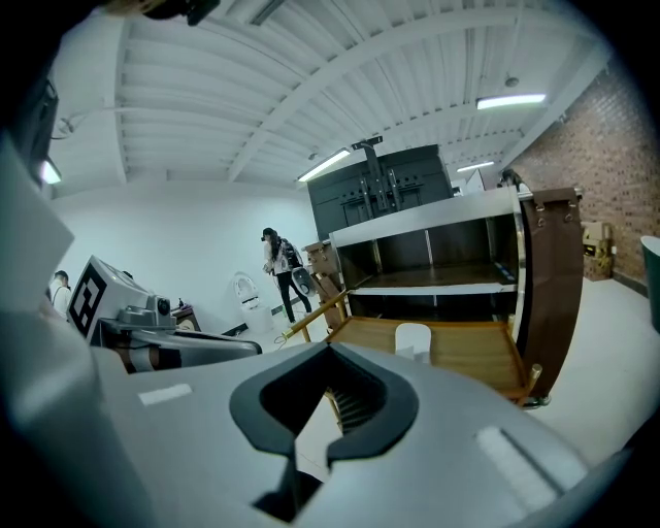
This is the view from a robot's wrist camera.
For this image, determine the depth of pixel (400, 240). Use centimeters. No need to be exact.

around 98 centimeters

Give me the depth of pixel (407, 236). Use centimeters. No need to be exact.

around 94 centimeters

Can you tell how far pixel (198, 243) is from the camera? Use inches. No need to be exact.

around 79 inches

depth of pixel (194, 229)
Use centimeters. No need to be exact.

around 196 centimeters

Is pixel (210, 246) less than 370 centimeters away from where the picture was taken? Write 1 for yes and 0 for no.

1

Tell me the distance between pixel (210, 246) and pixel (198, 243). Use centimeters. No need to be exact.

around 20 centimeters

